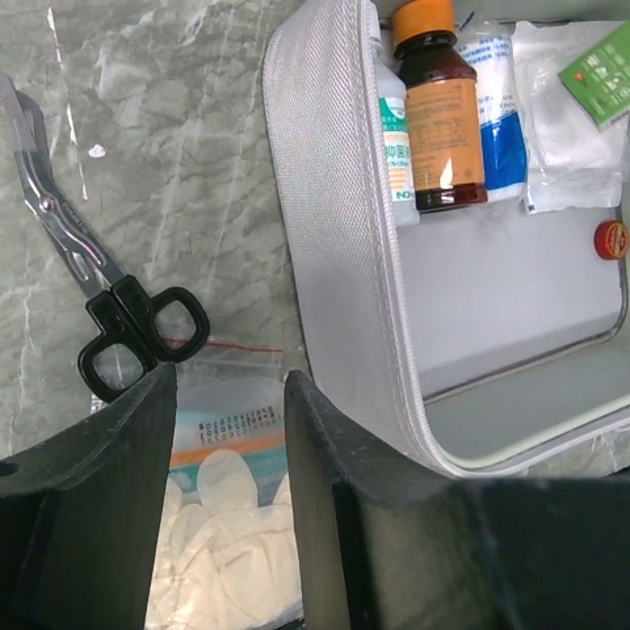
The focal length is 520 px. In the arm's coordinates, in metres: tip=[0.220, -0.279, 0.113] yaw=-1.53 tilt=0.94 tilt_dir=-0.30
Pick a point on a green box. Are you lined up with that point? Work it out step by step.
Green box: at (626, 68)
Spot straight below the gripper: (153, 353)
Offset right in the picture ~ 0.207 m
Offset up in the picture ~ 0.138 m
Picture right, in the arm's axes = (cos(yaw), sin(yaw)) = (cos(-1.53), sin(-1.53)) = (0.041, -0.999)
Picture up, in the arm's axes = (-sin(yaw), cos(yaw)) = (0.999, 0.041)
Move = offset right * picture right + offset up * picture up = 0.207 * (0.041, -0.999) + 0.138 * (0.999, 0.041) = (0.146, -0.201) m
Goal = tip + move = (0.220, -0.279) + (0.146, -0.201) = (0.366, -0.480) m
Distance to move = sqrt(0.146**2 + (-0.201)**2) = 0.248 m
Lined up (within 0.02 m)? 0.248 >= 0.02, so no
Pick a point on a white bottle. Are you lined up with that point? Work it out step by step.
White bottle: at (390, 85)
Spot straight below the gripper: (153, 353)
Offset right in the picture ~ 0.089 m
Offset up in the picture ~ 0.117 m
Picture right, in the arm's axes = (cos(yaw), sin(yaw)) = (cos(-1.53), sin(-1.53)) = (0.041, -0.999)
Picture up, in the arm's axes = (-sin(yaw), cos(yaw)) = (0.999, 0.041)
Move = offset right * picture right + offset up * picture up = 0.089 * (0.041, -0.999) + 0.117 * (0.999, 0.041) = (0.121, -0.084) m
Goal = tip + move = (0.220, -0.279) + (0.121, -0.084) = (0.341, -0.363) m
Distance to move = sqrt(0.121**2 + (-0.084)**2) = 0.147 m
Lined up (within 0.02 m)? 0.147 >= 0.02, so no
